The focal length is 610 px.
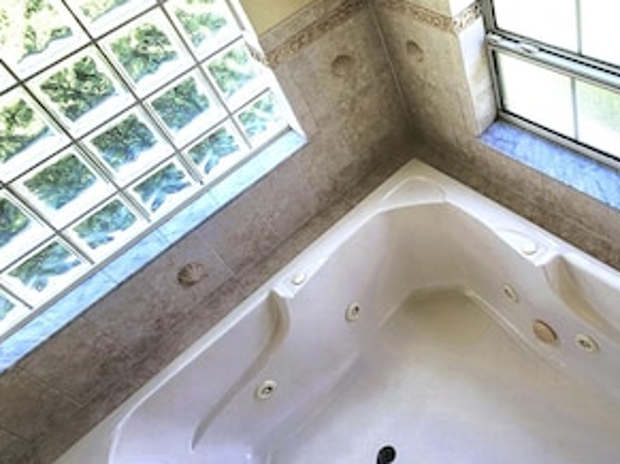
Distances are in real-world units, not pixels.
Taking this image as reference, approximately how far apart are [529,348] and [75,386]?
1.67 m

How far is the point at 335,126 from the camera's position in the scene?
247 cm

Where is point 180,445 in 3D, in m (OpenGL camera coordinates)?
(-0.43, -0.76, -2.39)

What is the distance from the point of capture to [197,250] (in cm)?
240

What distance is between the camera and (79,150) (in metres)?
2.11

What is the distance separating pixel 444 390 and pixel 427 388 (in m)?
0.07

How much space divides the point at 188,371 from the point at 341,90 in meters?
1.18

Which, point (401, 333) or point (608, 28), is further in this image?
point (401, 333)

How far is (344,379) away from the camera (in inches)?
103

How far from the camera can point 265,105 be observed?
240 cm

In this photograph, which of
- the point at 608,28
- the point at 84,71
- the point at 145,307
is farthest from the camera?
the point at 145,307

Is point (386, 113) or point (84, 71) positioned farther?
point (386, 113)

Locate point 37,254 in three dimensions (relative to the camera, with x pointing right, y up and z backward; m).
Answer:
(-0.84, -0.06, -2.23)

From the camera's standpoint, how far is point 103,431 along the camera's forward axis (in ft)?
7.44

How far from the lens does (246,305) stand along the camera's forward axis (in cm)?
242

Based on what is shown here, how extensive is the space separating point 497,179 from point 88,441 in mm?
1709

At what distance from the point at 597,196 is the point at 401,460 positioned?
1.24m

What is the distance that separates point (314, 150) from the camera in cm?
247

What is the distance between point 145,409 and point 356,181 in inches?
46.1

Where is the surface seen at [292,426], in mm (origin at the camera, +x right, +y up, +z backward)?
(-39, -774, -2568)

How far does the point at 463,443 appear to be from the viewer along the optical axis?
232 centimetres

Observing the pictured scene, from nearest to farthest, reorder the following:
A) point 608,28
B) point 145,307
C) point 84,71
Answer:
1. point 608,28
2. point 84,71
3. point 145,307

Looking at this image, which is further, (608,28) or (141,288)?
(141,288)
